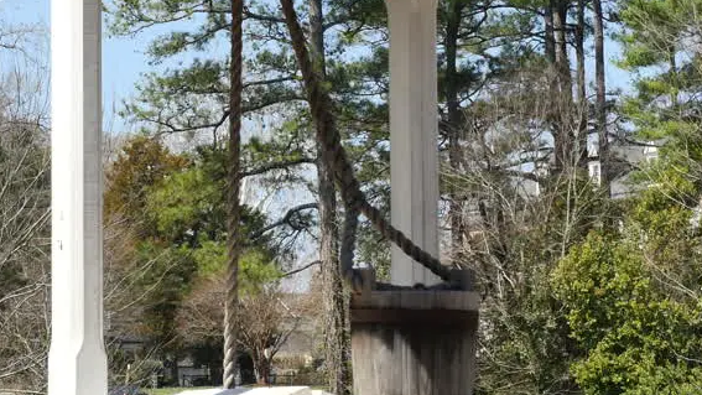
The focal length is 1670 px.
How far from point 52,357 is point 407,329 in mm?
827

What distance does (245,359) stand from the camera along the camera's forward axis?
3579 cm

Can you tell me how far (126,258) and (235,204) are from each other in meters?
22.8

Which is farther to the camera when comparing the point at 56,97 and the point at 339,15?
the point at 339,15

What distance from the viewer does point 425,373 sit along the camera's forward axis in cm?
383

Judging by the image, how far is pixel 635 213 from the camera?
25.2 meters

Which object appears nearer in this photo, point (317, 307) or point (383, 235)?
point (383, 235)

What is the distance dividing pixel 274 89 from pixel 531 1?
498 cm

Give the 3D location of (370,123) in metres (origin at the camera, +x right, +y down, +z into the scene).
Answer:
(0.32, -1.21, 27.21)

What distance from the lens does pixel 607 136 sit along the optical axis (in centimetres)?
2885

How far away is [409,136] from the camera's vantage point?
4347mm

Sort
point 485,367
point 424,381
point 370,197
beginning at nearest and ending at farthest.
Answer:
point 424,381, point 485,367, point 370,197

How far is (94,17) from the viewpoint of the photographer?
157 inches

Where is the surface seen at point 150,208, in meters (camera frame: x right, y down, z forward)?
(-3.64, 0.20, 30.49)

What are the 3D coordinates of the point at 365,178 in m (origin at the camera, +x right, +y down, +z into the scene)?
(0.25, -0.31, 27.69)

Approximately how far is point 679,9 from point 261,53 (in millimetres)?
6785

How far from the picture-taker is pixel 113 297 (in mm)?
21335

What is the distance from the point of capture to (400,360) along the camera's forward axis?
384 cm

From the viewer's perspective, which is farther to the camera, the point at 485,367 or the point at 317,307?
the point at 317,307

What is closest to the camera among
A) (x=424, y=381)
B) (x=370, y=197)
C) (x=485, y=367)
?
(x=424, y=381)

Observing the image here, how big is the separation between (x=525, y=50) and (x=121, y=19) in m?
7.07

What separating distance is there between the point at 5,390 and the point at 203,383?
21.7 meters

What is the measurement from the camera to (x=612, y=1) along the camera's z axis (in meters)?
30.5
